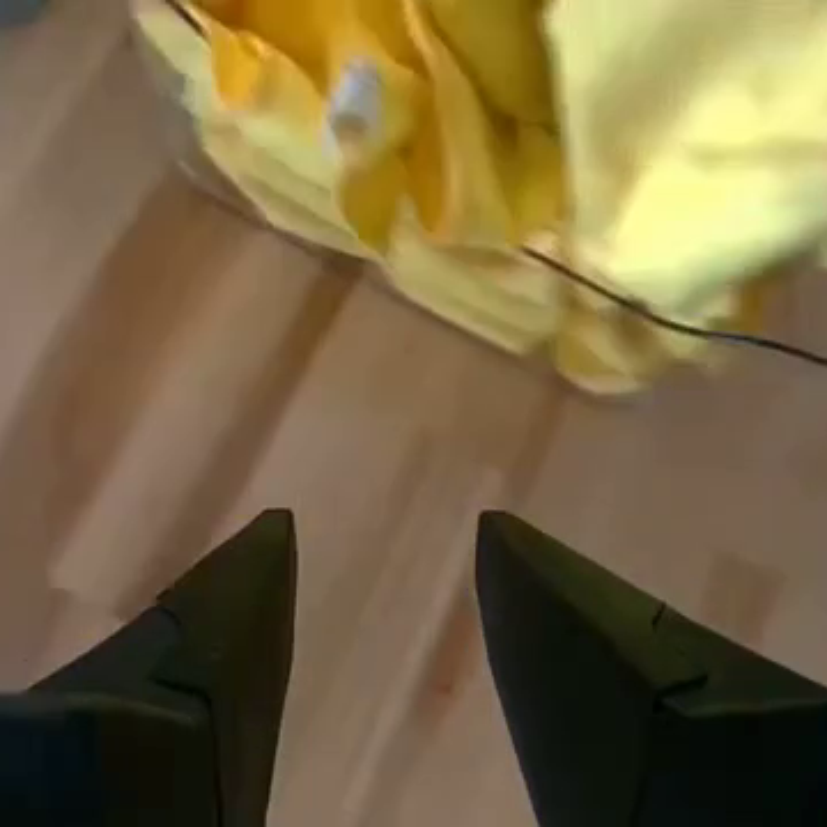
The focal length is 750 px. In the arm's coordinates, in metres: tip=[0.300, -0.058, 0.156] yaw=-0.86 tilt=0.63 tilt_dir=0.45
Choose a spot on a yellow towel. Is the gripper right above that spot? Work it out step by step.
Yellow towel: at (671, 138)
Going straight down, the gripper lands at: (273, 589)
Offset right in the image ≈ 0.094 m
Offset up in the image ≈ 0.115 m
Image right, in the arm's axes = (cos(yaw), sin(yaw)) = (cos(-0.86), sin(-0.86)) = (0.652, -0.758)
Image up, in the arm's axes = (-sin(yaw), cos(yaw)) = (0.758, 0.652)
Move = offset right × image right + offset up × image up = 0.094 × (0.652, -0.758) + 0.115 × (0.758, 0.652) = (0.148, 0.004) m
New position = tip + move = (0.300, -0.058) + (0.148, 0.004) = (0.448, -0.054) m
Length of the move = √(0.148² + 0.004²) = 0.148 m
Lined up (within 0.02 m)? 0.148 ≥ 0.02, so no
